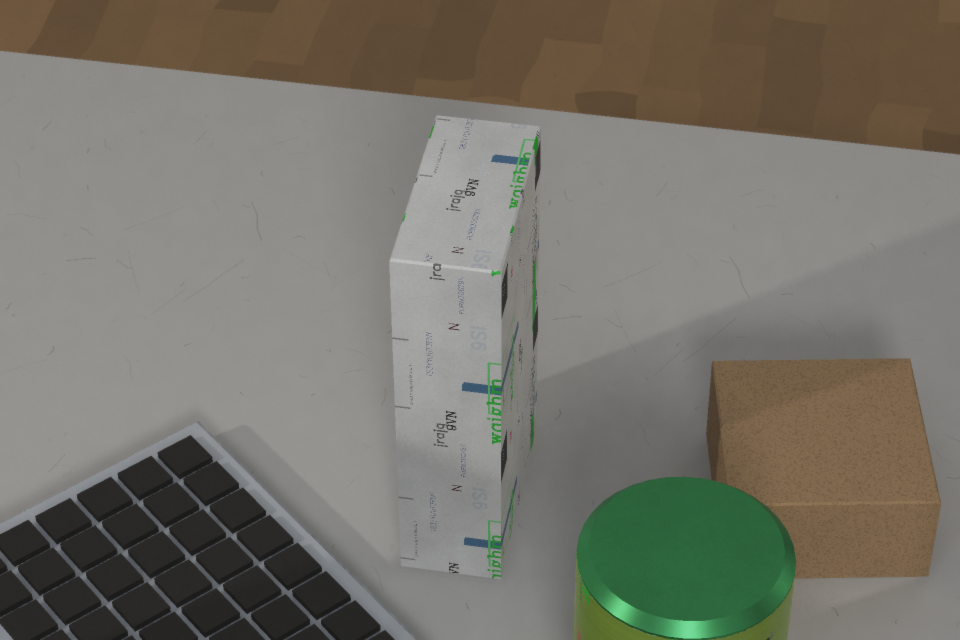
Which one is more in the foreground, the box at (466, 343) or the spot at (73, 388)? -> box at (466, 343)
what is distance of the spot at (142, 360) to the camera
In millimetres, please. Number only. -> 1055
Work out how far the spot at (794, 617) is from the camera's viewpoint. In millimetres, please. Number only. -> 945
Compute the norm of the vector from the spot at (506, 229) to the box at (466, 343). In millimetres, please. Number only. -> 44
